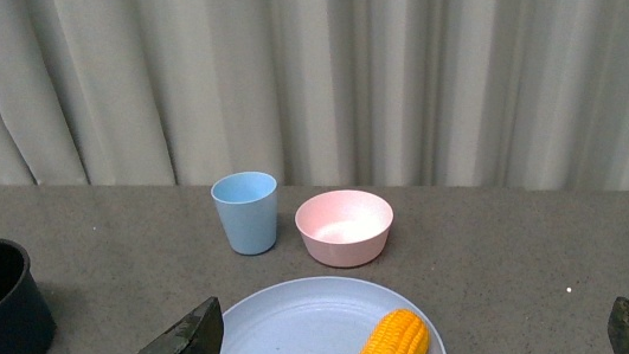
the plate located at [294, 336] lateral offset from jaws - 8.1 cm to the left.
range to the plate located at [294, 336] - 46.2 cm.
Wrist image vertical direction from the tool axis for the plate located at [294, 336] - Down.
